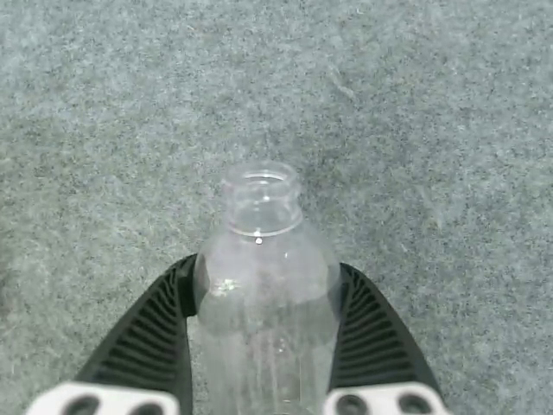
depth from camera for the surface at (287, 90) 270 millimetres
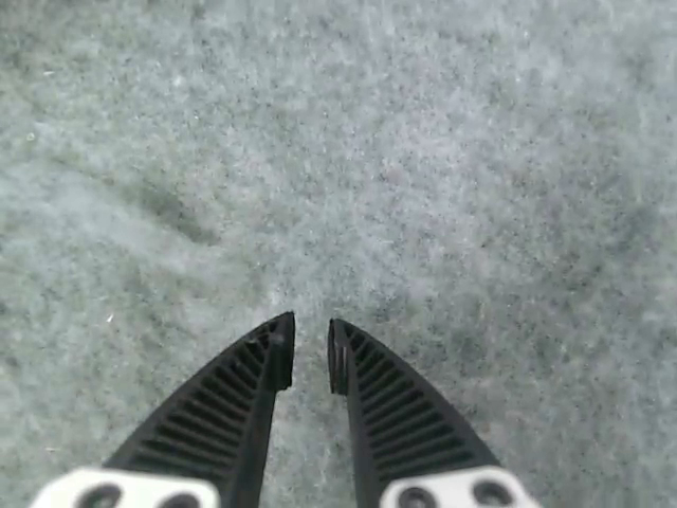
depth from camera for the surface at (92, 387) 149 millimetres
